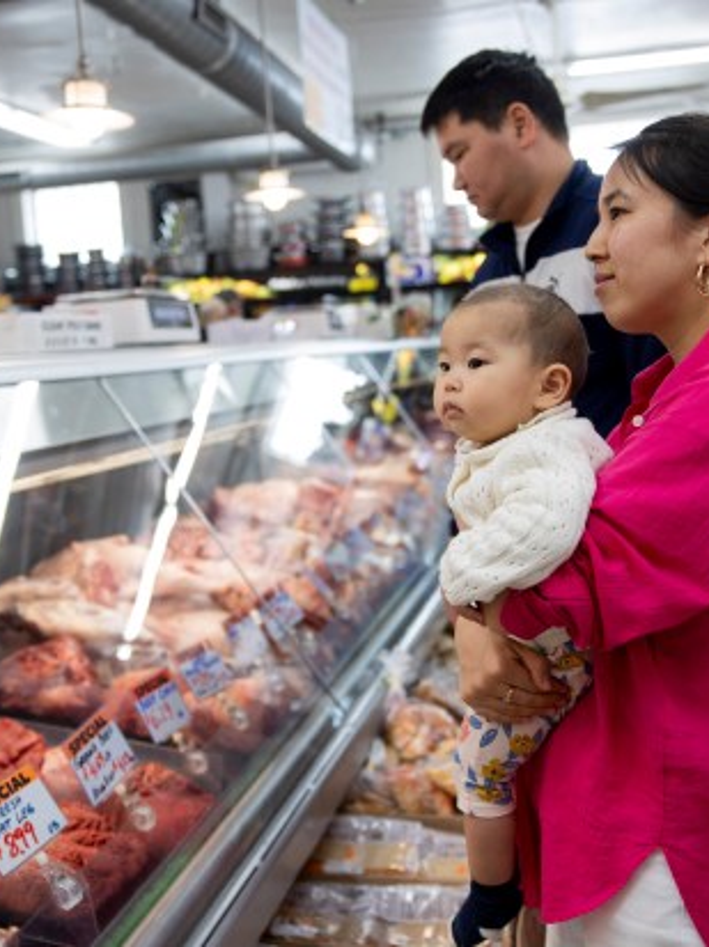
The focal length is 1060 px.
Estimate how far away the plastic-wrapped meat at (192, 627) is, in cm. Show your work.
Edges: (143, 630), (226, 630)
True size ~ 20.6 cm
Size in the image = 226 - 143 = 83 px
Distance from the camera = focal length * true size / size in the image = 1060 * 20.6 / 83 = 263.1 cm
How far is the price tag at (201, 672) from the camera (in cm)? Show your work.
Edges: (192, 650), (217, 693)
True size ~ 11.4 cm
Size in the image = sqrt((217 - 192)**2 + (693 - 650)**2) = 50 px
Distance from the camera = focal length * true size / size in the image = 1060 * 11.4 / 50 = 241.7 cm
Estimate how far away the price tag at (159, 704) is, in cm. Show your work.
Edges: (145, 682), (172, 739)
True size ~ 13.0 cm
Size in the image = sqrt((172 - 145)**2 + (739 - 682)**2) = 63 px
Distance from the camera = focal length * true size / size in the image = 1060 * 13.0 / 63 = 218.7 cm
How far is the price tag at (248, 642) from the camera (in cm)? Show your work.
Edges: (243, 616), (255, 665)
True size ~ 12.6 cm
Size in the image = sqrt((255 - 243)**2 + (665 - 616)**2) = 50 px
Distance from the camera = focal length * true size / size in the image = 1060 * 12.6 / 50 = 267.1 cm
